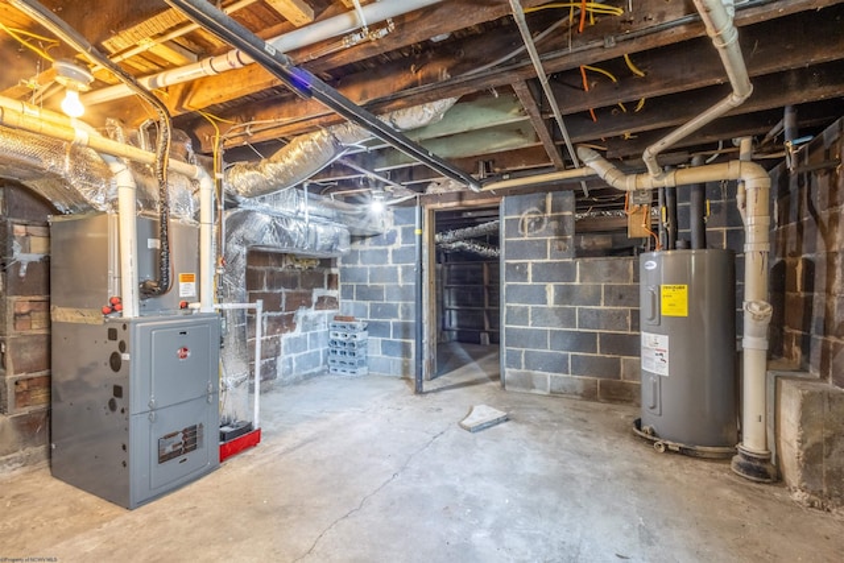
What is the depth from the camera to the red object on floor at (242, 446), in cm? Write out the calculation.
Opposite edges: (219, 453), (261, 434)
Physical size across the line of sight ≈ 29.1 cm
Size in pixels = sqrt((261 - 219)^2 + (453 - 434)^2) = 46 px
Focal length ≈ 400 px
Distance from the camera = focal length * physical size / size in pixels = 400 * 29.1 / 46 = 253.0 cm
